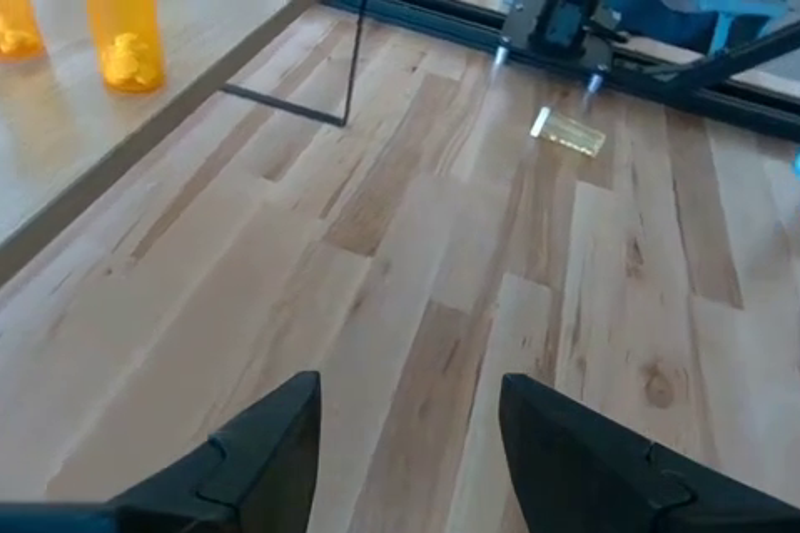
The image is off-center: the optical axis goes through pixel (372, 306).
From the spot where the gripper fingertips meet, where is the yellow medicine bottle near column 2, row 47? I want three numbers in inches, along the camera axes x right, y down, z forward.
(-5.9, -4.6, 3.7)
